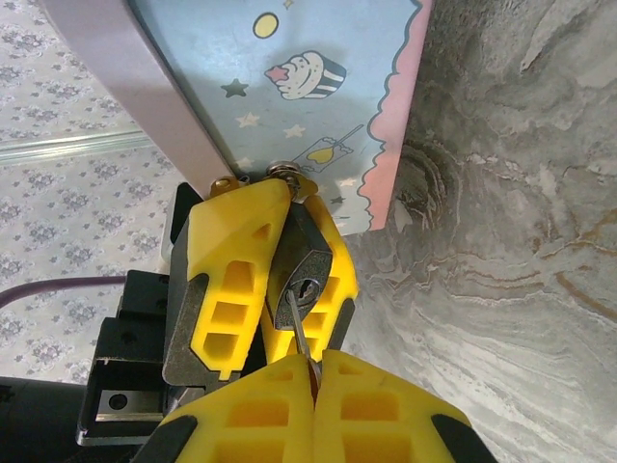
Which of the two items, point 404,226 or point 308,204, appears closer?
point 308,204

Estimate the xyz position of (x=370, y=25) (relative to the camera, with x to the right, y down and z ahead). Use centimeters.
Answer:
(1.4, -4.8, 8.8)

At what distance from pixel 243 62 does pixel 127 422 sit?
0.412 feet

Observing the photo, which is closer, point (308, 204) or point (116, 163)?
point (308, 204)

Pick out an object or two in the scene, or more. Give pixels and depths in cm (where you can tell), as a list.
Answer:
- key [297, 333]
- padlock [307, 265]: 11.2 cm

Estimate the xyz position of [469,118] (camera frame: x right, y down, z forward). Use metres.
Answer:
(0.057, -0.041, 0.134)

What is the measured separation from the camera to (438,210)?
16.8 centimetres

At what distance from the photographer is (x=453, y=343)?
176mm

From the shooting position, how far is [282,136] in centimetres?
11.7

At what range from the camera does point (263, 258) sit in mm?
119

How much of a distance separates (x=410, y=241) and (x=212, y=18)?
0.15 meters

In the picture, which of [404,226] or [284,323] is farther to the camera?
[404,226]

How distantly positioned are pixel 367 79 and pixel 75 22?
0.07 m

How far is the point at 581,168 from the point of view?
0.09m

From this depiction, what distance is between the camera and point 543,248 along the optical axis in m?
0.11

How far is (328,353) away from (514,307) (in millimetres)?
77

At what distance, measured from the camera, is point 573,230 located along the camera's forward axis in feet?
0.33

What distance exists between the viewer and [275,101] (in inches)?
4.14
